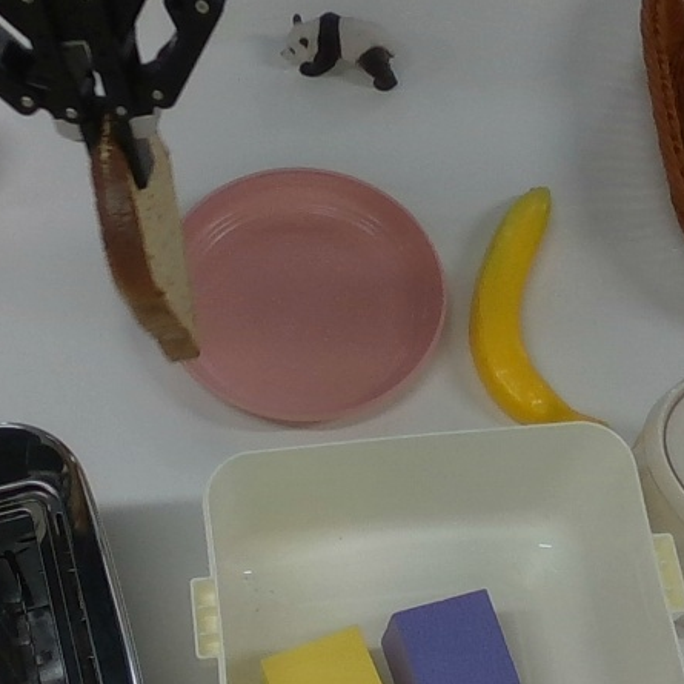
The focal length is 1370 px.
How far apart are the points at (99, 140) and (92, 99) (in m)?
0.018
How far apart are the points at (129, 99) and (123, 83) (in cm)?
0.7
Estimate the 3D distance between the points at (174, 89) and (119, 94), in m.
0.024
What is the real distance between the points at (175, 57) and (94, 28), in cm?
3.5
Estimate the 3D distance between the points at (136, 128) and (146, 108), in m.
0.012
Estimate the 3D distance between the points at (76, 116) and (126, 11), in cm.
5.8
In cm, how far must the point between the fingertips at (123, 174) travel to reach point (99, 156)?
2.0
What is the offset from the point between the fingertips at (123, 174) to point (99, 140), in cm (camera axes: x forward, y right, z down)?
-1.6, -0.9, -1.2
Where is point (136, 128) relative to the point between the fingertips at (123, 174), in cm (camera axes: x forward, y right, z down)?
-2.8, 0.9, -1.5
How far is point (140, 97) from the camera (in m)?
0.584
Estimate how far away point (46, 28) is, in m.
0.553
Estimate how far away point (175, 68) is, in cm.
56.4
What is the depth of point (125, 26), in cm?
55.6
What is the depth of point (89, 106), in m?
0.599
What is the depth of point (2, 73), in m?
0.578
